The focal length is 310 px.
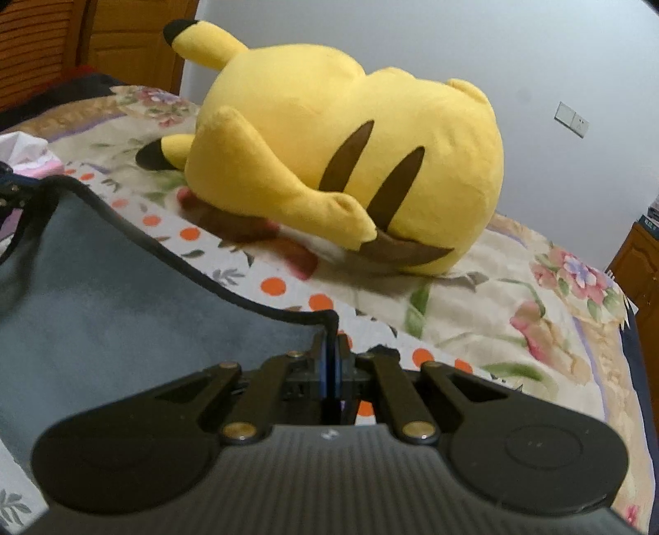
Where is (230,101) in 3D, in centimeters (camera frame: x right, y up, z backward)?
(-10.9, 18.2, -27.9)

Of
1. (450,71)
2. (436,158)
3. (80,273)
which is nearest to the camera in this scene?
(80,273)

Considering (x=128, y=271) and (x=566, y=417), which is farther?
(x=128, y=271)

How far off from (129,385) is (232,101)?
0.935 feet

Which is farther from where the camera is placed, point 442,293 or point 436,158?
point 442,293

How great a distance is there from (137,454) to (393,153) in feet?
0.943

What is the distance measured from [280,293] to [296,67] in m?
0.246

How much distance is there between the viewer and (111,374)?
13.3 centimetres

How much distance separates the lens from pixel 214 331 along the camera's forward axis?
0.177 meters

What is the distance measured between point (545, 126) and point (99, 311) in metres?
1.488

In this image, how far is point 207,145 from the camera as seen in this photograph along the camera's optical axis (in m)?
0.237

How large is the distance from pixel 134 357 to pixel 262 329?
8.3 centimetres

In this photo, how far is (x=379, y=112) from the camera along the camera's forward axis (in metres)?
0.276

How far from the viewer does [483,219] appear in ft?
0.944

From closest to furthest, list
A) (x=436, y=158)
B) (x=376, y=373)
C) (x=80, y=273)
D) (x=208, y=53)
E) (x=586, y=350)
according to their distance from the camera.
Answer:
(x=376, y=373) < (x=80, y=273) < (x=436, y=158) < (x=208, y=53) < (x=586, y=350)

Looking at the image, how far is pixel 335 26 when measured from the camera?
104.8cm

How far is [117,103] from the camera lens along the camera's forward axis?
0.509 metres

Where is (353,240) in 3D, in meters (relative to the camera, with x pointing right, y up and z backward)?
(0.020, 0.028, -0.280)

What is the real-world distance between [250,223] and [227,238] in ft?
0.122

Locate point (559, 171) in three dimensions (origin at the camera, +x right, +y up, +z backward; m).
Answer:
(1.015, 0.443, -1.026)

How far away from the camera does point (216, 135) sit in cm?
22.5

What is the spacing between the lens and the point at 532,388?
0.832ft

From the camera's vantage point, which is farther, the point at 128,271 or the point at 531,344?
the point at 531,344
